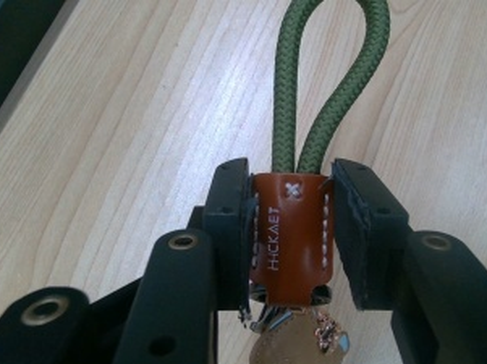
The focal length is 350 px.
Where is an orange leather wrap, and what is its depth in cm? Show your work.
Location: (290, 269)
Opposite edges: (292, 173), (292, 306)
Span in pixels = 306 - 173 = 133 px
Physical span ≈ 3.4 cm
Distance from the camera = focal length * physical span / span in pixels = 350 * 3.4 / 133 = 8.9 cm
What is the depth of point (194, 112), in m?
0.190
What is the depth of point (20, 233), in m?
0.178
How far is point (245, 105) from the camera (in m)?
0.191
